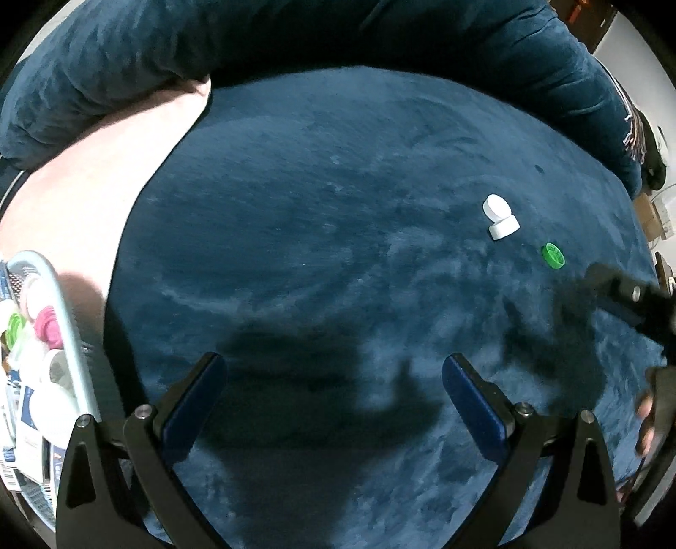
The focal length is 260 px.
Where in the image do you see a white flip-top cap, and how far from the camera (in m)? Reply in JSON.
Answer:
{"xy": [499, 216], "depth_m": 0.207}

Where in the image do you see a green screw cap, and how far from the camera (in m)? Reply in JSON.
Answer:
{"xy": [554, 256], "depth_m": 0.203}

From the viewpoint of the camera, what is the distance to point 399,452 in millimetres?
144

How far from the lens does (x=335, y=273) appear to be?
0.18 m

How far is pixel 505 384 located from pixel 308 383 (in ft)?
0.49

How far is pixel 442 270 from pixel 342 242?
0.08m

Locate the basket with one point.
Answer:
[72, 321]

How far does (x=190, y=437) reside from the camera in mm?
67

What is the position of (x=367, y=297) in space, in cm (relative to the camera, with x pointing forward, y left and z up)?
(17.5, -2.0, -1.1)

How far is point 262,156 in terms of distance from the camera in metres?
0.22

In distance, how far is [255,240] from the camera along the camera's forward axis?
0.19m

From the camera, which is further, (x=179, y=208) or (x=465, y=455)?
(x=179, y=208)

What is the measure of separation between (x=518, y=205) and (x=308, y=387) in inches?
11.19

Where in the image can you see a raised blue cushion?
(127, 63)

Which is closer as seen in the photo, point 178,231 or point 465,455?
point 465,455

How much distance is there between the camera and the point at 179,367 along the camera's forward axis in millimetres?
150

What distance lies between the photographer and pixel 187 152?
22.1 cm

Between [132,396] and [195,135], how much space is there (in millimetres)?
274

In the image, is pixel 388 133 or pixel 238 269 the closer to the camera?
pixel 238 269

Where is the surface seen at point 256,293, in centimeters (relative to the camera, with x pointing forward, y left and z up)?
(17.0, 5.5, -0.8)

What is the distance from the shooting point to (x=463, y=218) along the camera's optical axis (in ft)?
0.70
